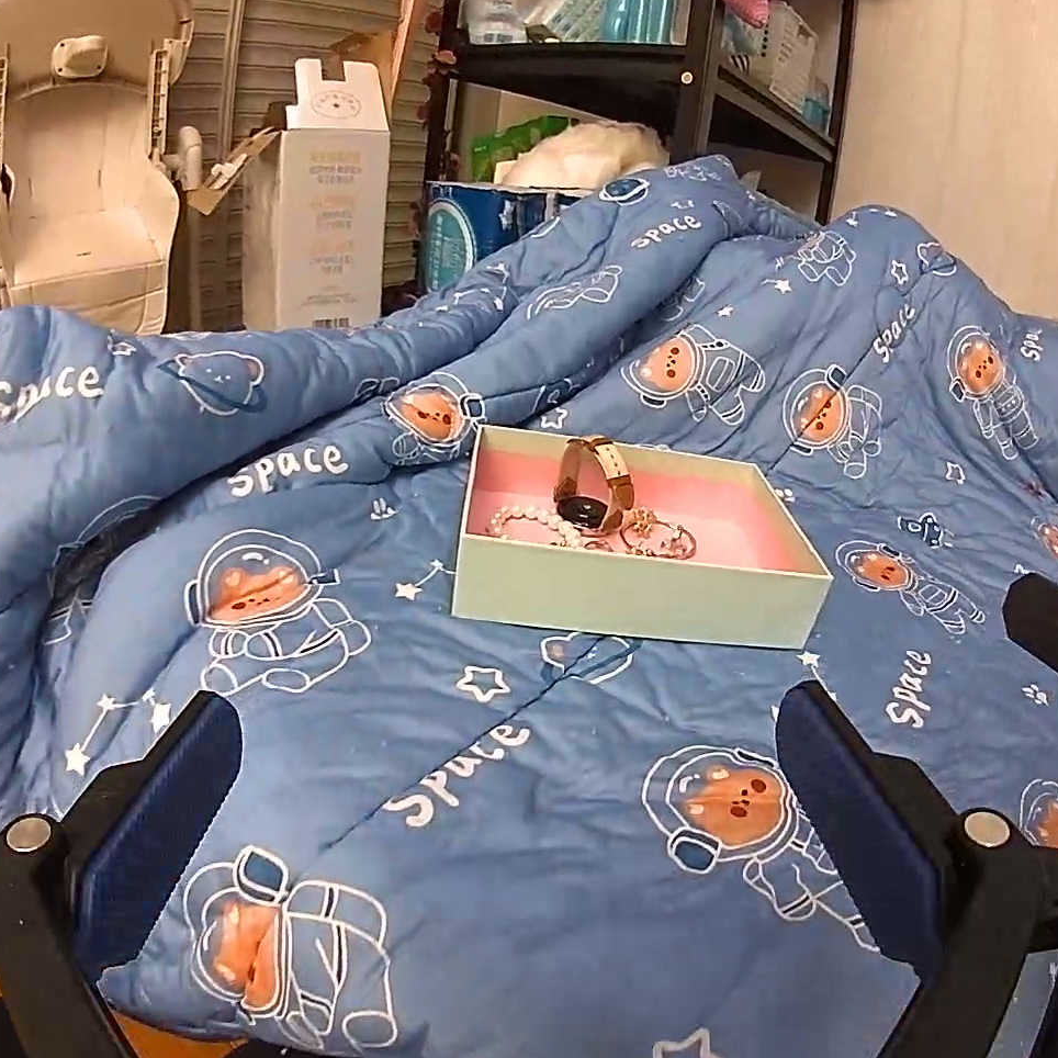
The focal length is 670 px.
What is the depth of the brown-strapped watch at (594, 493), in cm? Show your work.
Physical size: about 6.1 cm
Endpoints: (585, 530), (608, 439)
Size in the image = sqrt((608 - 585)^2 + (530 - 439)^2) = 94 px
Depth = focal length * physical size / size in the image = 670 * 6.1 / 94 = 43.5 cm
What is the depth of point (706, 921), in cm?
19.1
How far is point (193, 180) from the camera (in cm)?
113.0
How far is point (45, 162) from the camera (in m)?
0.953
